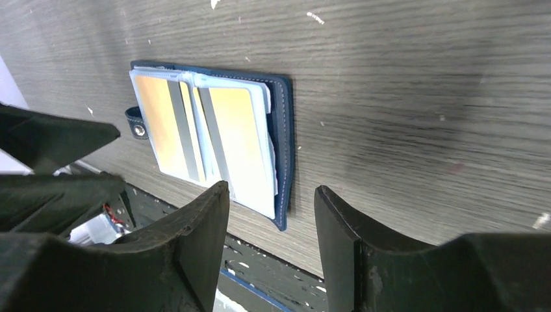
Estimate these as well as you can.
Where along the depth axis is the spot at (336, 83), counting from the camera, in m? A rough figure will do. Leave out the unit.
0.14
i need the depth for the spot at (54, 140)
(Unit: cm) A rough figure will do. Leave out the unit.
23
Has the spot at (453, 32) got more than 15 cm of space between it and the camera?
no
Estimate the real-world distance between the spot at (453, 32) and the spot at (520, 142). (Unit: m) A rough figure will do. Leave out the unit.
0.05
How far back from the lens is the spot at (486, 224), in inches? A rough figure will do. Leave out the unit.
5
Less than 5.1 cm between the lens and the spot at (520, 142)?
no
